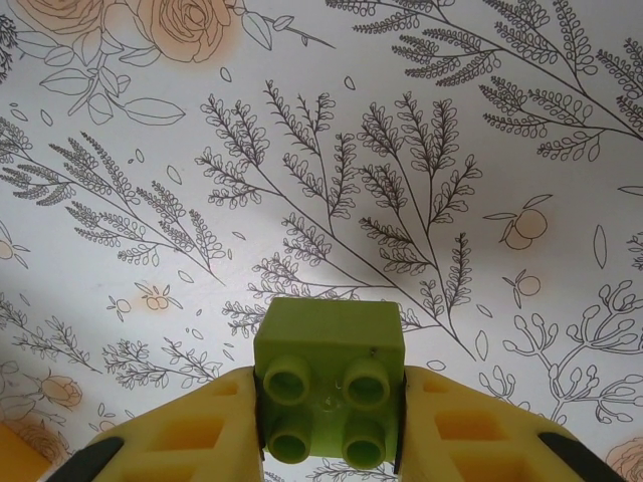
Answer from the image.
Query: I need to know if the spot at (551, 77) is closer than 0.06 metres to the camera.
Result: no
Query: Looking at this photo, what's the depth of the spot at (83, 64)? Measure in m. Digits only.
Result: 0.12
Query: The spot at (166, 114) and the spot at (105, 363): which one is nearer to the camera?
Result: spot at (166, 114)
Query: How long would a straight line from the spot at (83, 64) to the spot at (551, 77) be? Measure in m. Digits only.
Result: 0.14
Query: I need to know: is the spot at (295, 193) over 0.09 metres from the camera?
Result: yes
Query: Work out how far the spot at (372, 53) is from the camera's viewpoint. Measure in m. Digits only.
Result: 0.11
